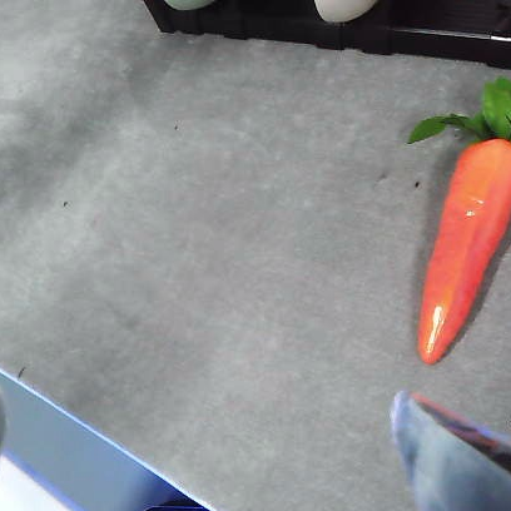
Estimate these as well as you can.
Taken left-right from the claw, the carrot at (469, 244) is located 154mm right.
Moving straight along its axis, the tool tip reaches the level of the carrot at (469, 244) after 202mm.
